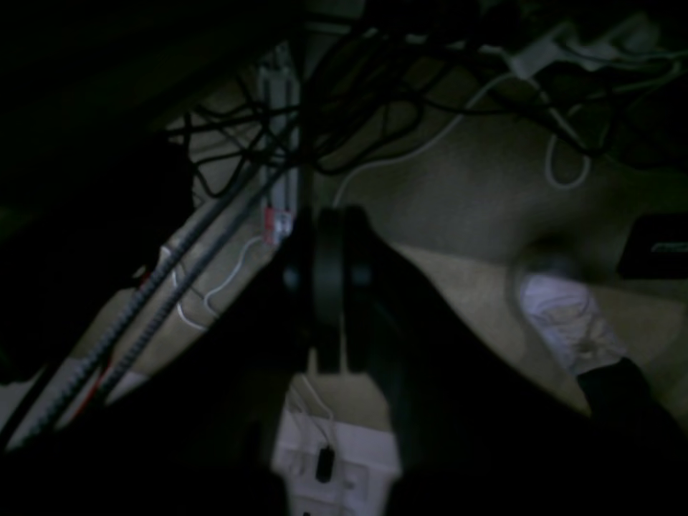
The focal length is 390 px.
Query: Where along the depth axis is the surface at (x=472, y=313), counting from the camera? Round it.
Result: 108 cm
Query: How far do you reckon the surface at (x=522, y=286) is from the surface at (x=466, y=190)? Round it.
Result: 27 cm
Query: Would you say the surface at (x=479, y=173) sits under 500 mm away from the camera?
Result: no
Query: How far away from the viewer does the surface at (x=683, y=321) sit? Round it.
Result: 99 cm
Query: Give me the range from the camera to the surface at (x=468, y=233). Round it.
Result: 94 cm
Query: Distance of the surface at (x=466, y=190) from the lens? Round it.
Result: 89 cm
